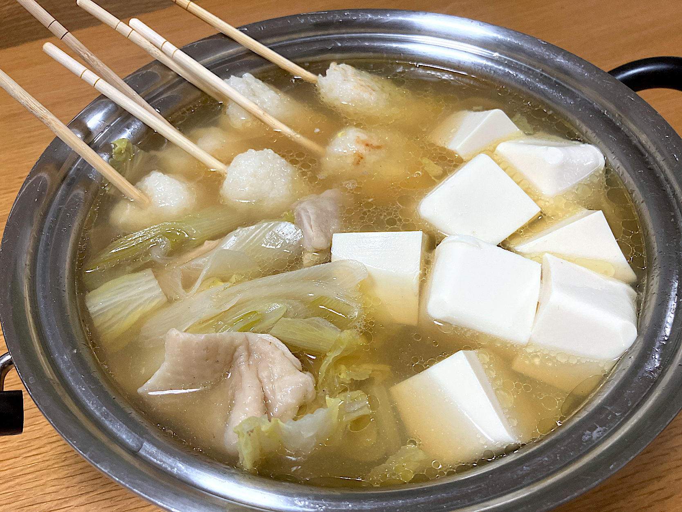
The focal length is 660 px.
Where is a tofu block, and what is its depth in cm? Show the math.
Pixel: (454, 410)
Edges: (412, 376), (503, 447)
Size in the image = √((503 - 412)² + (447 - 376)²) = 115 px
Physical size ≈ 4.5 cm
Depth = focal length × physical size / size in the image = 660 × 4.5 / 115 = 25.8 cm
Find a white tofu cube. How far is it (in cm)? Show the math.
Pixel: (478, 203)
Edges: (420, 203), (539, 208)
Size in the image = √((539 - 420)² + (208 - 203)²) = 119 px
Physical size ≈ 5.5 cm
Depth = focal length × physical size / size in the image = 660 × 5.5 / 119 = 30.5 cm
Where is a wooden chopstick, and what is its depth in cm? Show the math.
Pixel: (222, 86)
Edges: (129, 22), (322, 156)
Size in the image = √((322 - 129)² + (156 - 22)²) = 235 px
Physical size ≈ 11.8 cm
Depth = focal length × physical size / size in the image = 660 × 11.8 / 235 = 33.1 cm
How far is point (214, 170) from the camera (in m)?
0.327
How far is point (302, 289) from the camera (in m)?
0.281
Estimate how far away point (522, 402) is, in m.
0.264
